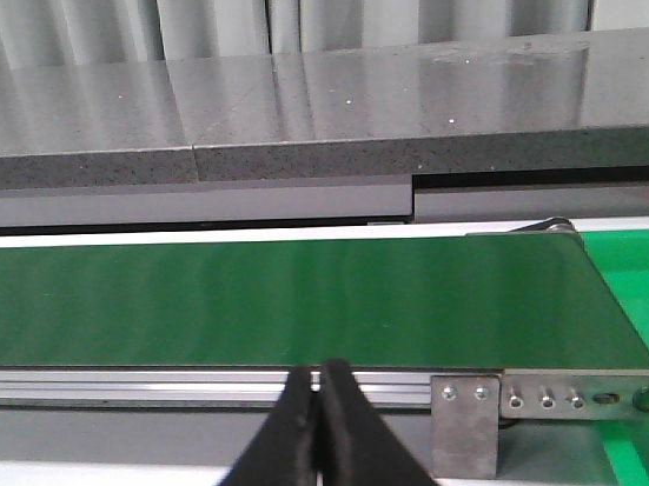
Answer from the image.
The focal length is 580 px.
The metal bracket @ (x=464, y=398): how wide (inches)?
1.3
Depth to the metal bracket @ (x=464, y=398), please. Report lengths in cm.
29.3
